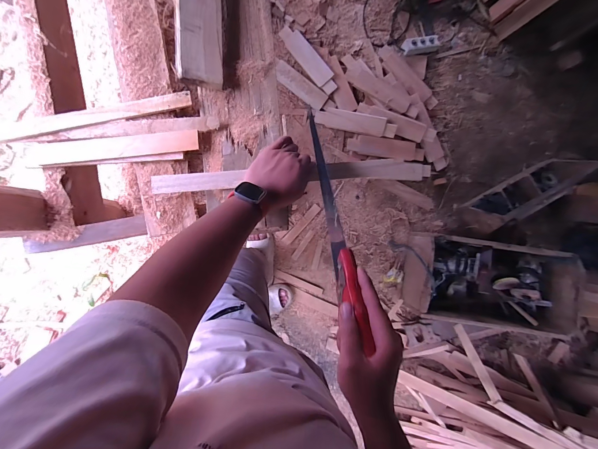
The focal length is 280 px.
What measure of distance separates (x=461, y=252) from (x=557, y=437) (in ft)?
2.305

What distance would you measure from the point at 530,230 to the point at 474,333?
563 millimetres

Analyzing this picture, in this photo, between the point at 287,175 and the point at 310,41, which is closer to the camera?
the point at 287,175

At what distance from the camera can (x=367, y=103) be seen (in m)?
1.239

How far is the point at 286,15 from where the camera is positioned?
1.204m

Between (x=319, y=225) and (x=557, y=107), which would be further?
(x=557, y=107)

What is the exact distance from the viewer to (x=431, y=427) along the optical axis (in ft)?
3.516

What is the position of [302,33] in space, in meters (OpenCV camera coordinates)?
(0.013, -0.817, 1.190)

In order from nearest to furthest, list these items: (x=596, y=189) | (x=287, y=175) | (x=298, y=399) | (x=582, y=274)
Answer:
(x=298, y=399)
(x=287, y=175)
(x=582, y=274)
(x=596, y=189)

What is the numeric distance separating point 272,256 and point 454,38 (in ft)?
4.282

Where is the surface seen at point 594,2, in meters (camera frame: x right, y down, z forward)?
(1.200, -0.903, 1.132)

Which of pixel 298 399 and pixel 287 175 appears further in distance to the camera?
pixel 287 175

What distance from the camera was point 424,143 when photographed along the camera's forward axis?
121.2 centimetres

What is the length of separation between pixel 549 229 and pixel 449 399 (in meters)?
0.949

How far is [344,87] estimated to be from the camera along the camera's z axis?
121.2 centimetres

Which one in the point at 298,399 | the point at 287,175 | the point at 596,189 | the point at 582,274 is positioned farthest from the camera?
the point at 596,189

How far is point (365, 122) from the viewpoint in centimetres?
120.6

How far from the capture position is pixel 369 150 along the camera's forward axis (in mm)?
1226

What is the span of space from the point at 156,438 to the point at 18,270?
1955 millimetres

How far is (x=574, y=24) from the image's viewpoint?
3.958 ft

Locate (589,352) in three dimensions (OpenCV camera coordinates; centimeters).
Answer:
(131.3, 57.9, 125.7)

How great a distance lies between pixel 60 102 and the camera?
552 millimetres

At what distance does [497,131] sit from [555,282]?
0.703m
